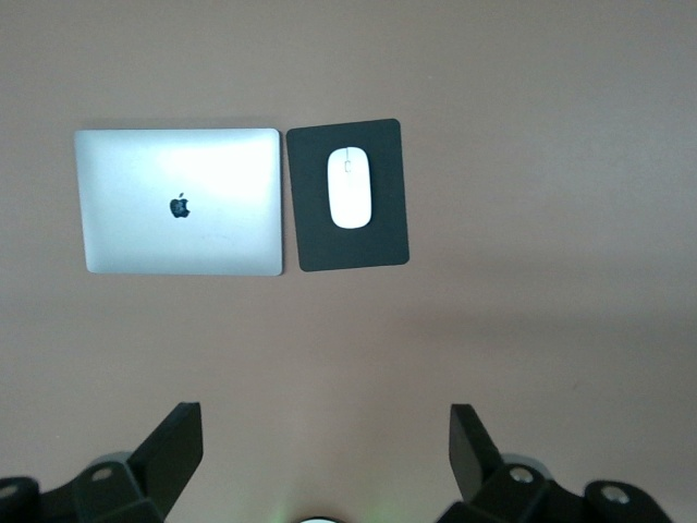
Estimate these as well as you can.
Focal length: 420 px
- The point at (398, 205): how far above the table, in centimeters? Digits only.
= 0.0
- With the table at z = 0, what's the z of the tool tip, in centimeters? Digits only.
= 47.1
